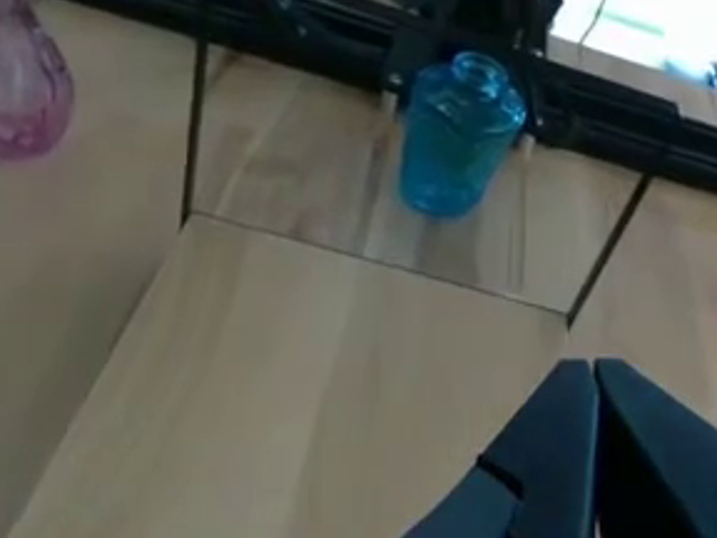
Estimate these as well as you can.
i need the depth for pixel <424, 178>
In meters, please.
0.513
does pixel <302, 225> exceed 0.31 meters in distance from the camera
Yes
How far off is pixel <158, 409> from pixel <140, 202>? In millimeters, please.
177
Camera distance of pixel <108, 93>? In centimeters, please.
54.8
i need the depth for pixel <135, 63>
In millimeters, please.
576
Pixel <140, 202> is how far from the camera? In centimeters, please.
48.3
